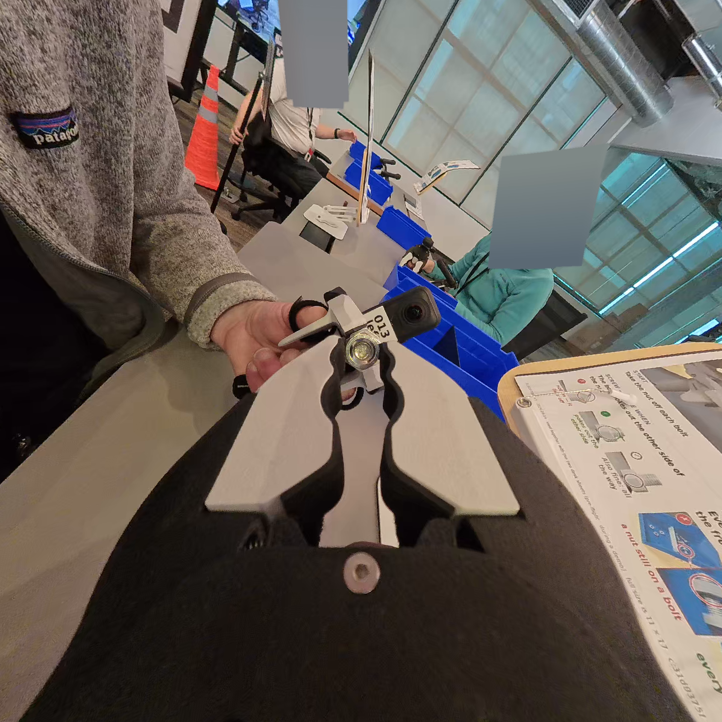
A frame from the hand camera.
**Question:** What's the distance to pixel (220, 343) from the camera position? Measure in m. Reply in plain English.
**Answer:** Seen from the camera, pixel (220, 343) lies at a depth of 0.31 m.

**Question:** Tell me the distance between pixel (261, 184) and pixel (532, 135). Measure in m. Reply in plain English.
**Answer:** As the crow flies, pixel (261, 184) to pixel (532, 135) is 3.88 m.

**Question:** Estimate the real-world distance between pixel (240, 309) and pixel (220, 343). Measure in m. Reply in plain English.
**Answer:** From pixel (240, 309) to pixel (220, 343) it is 0.04 m.

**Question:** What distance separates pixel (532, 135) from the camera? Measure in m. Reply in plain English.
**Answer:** Measured from the camera, pixel (532, 135) is 4.17 m away.

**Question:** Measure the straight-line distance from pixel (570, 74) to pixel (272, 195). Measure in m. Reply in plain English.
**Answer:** Taking depth into account, pixel (570, 74) and pixel (272, 195) are 4.17 m apart.

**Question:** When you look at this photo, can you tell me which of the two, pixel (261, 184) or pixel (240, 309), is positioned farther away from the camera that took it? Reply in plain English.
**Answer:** Between pixel (261, 184) and pixel (240, 309), the one lying at greater depth is pixel (261, 184).

